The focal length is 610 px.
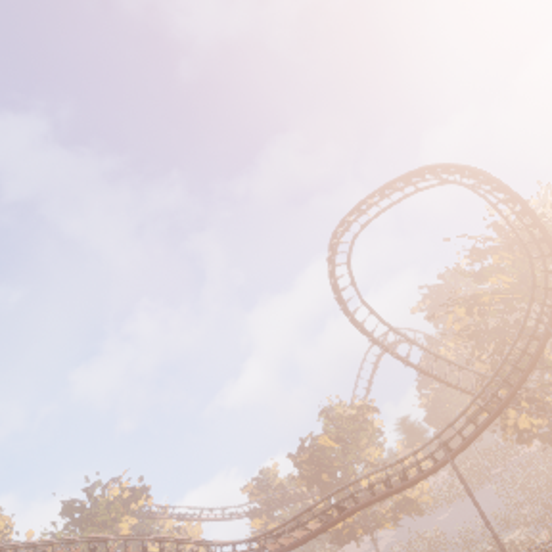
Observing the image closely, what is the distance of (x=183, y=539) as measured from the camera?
35421 millimetres

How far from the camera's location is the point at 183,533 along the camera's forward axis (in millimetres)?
76601

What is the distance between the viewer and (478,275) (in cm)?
4142

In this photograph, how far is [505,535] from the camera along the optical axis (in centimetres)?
5559

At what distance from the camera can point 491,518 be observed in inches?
2435

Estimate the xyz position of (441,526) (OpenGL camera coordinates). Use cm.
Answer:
(1723, -2571, -6898)

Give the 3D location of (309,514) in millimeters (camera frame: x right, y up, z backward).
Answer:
(2533, -18817, -52287)

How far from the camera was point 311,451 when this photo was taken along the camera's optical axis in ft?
172

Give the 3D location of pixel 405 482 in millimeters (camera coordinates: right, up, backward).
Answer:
(6258, -9849, -31858)

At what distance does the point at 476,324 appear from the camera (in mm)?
44659

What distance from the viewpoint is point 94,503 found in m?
61.0

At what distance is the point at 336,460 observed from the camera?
172 feet
